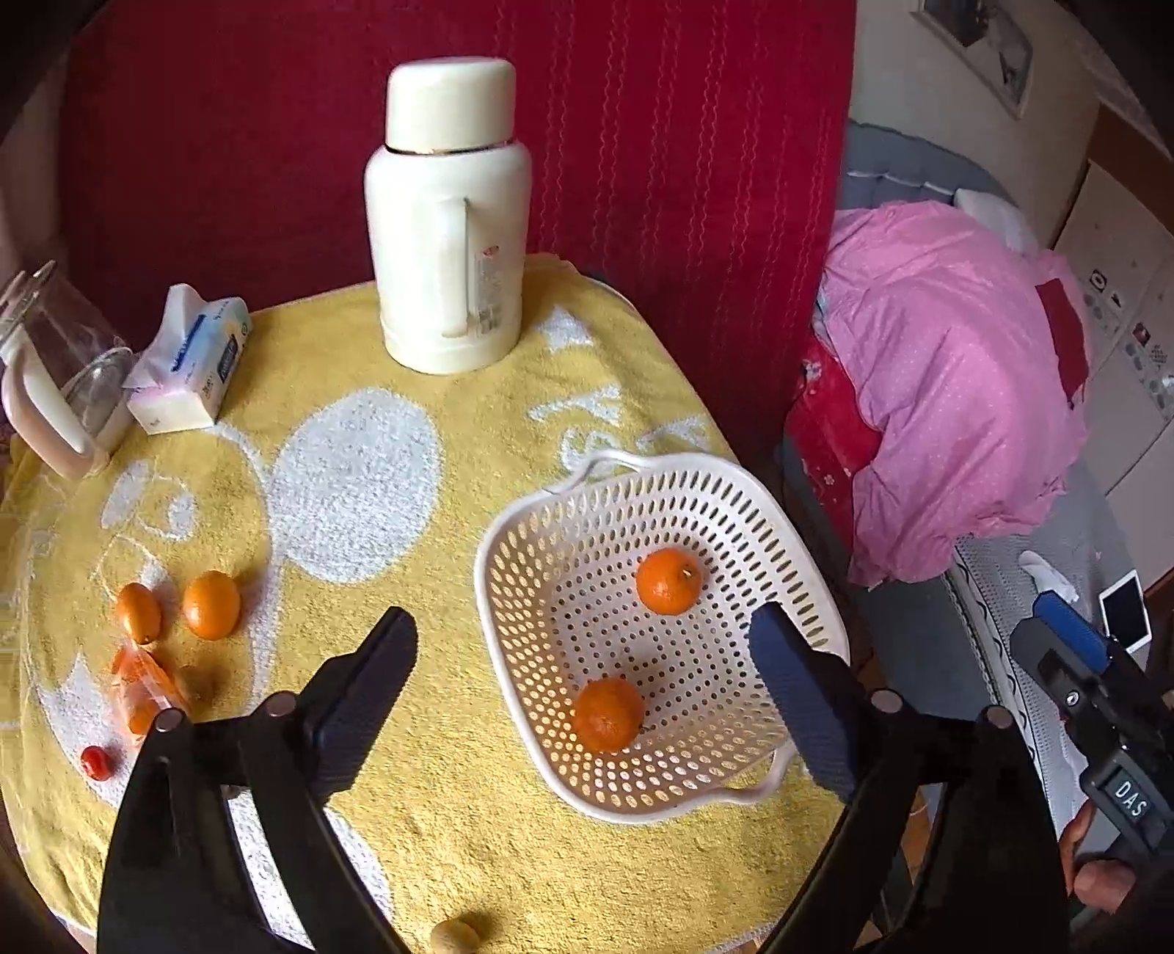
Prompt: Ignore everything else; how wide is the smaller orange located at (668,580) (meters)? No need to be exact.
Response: 0.04m

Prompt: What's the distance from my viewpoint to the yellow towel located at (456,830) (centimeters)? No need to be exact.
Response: 18cm

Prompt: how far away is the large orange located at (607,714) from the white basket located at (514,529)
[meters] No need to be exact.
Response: 0.10m

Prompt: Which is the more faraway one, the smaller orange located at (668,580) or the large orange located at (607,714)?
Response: the smaller orange

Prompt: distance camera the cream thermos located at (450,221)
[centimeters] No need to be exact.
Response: 22cm

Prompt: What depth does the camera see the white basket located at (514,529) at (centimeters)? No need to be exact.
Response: 22cm

